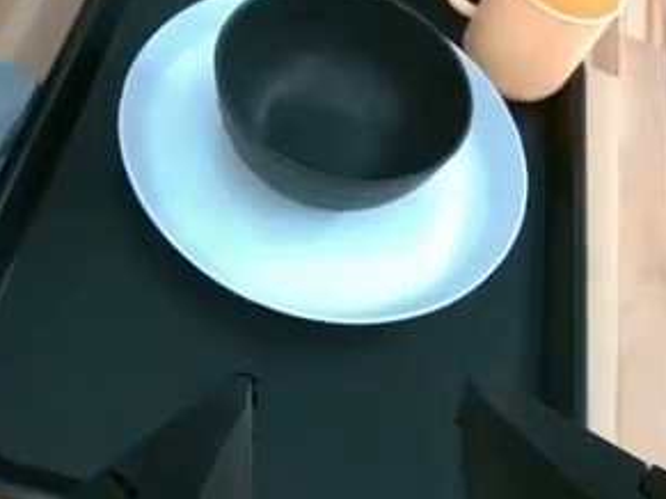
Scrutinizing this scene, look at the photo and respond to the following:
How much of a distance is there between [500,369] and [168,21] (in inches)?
11.98

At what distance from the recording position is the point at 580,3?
52.8cm

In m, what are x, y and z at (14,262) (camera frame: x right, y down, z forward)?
(-0.177, 0.007, 0.407)

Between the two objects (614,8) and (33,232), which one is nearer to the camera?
(33,232)

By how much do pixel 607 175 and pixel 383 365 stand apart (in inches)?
9.61

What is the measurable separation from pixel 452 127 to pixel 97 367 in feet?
0.783

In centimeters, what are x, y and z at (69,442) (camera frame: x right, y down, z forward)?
(-13.3, 9.7, 36.5)

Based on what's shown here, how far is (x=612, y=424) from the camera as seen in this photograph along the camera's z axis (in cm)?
45.0

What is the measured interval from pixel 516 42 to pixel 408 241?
16.2 cm

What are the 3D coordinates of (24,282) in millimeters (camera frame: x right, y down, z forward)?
(-170, 18, 403)

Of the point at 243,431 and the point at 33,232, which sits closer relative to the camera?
the point at 243,431

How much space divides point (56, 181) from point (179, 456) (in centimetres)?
39.7

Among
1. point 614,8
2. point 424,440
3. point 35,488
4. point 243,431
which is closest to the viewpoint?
point 243,431

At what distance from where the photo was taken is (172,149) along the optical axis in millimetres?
458

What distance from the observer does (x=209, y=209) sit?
444 millimetres

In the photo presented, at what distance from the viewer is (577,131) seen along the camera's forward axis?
21.34 inches

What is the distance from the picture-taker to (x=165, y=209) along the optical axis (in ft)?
1.405

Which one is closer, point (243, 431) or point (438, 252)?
point (243, 431)

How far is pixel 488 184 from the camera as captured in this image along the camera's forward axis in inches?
19.51

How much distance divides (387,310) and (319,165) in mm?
105

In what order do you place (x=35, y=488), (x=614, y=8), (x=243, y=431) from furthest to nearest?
(x=614, y=8)
(x=35, y=488)
(x=243, y=431)

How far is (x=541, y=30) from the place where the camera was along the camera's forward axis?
500 mm

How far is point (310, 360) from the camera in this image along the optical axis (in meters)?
0.419
